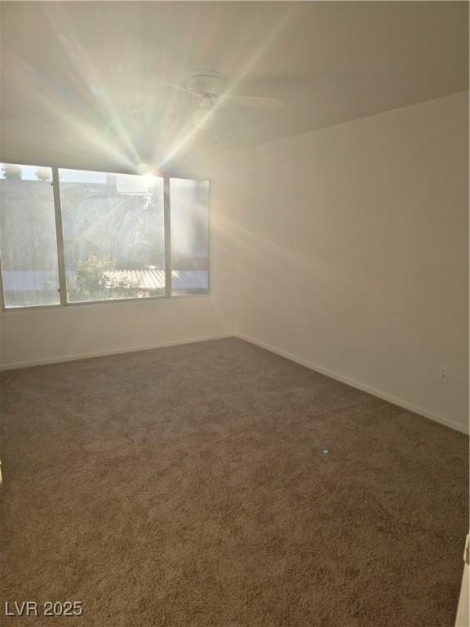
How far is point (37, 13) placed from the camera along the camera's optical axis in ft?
5.96

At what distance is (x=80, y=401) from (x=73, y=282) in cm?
168

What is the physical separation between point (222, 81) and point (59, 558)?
2848 millimetres

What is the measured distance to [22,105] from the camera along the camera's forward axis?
313 cm

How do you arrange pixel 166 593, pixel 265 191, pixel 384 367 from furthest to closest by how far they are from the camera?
pixel 265 191 > pixel 384 367 > pixel 166 593

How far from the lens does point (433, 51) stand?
2.16 m

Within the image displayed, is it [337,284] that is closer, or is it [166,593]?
[166,593]

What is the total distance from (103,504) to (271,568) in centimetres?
99

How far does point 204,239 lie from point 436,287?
3296mm

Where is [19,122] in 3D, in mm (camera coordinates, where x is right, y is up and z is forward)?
(-1950, 1729, 3566)

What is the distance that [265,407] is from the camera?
3.42m

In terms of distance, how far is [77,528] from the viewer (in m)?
2.02

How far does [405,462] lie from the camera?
2609mm

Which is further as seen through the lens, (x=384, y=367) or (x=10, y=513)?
(x=384, y=367)

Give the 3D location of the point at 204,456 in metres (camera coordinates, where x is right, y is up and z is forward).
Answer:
(-0.21, -0.97, 2.68)

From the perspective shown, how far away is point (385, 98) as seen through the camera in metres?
2.93

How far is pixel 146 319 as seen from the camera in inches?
202

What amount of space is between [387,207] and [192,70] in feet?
6.26

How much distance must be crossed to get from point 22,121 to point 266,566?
394 centimetres

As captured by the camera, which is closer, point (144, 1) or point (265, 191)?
point (144, 1)

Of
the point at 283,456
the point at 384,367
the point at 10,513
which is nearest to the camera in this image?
the point at 10,513

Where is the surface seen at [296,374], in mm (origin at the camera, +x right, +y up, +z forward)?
(656, -647, 4203)

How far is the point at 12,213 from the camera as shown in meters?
4.15
